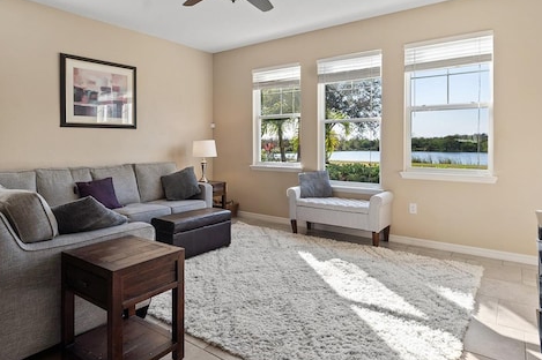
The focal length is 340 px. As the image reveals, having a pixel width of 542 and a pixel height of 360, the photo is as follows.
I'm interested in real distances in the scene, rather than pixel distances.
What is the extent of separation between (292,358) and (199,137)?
424 cm

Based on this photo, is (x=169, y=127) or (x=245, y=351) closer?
(x=245, y=351)

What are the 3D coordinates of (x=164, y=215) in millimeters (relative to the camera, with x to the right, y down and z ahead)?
(-1172, 377, 3744)

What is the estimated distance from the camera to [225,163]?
572 cm

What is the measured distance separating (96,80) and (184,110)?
1437 mm

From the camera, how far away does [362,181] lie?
4541mm

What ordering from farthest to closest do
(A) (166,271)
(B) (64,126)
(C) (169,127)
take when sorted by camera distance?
(C) (169,127)
(B) (64,126)
(A) (166,271)

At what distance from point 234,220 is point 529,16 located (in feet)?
13.9

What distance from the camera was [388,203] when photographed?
4113 mm

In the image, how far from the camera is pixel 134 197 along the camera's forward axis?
418 centimetres

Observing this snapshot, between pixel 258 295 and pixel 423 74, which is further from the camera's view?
pixel 423 74

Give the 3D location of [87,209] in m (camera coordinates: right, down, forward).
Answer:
(-1.13, 0.18, 2.07)

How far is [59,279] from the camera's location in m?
1.84

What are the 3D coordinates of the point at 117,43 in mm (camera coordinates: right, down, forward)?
(-2017, -1795, 4288)

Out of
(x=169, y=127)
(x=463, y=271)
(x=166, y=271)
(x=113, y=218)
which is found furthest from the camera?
(x=169, y=127)

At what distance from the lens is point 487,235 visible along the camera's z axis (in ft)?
12.1

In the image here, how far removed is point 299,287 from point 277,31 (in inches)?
135

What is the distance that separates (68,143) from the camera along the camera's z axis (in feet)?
12.9

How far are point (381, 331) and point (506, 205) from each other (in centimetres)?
225

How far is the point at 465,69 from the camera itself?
3693mm

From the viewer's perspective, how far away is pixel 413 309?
2.50 meters

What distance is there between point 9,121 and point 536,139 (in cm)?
526

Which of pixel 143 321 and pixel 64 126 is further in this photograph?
pixel 64 126
